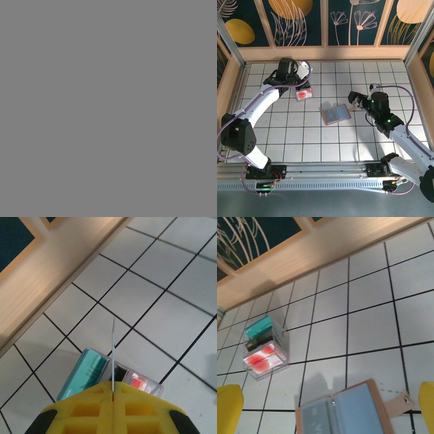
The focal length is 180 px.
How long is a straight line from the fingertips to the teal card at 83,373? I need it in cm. 17
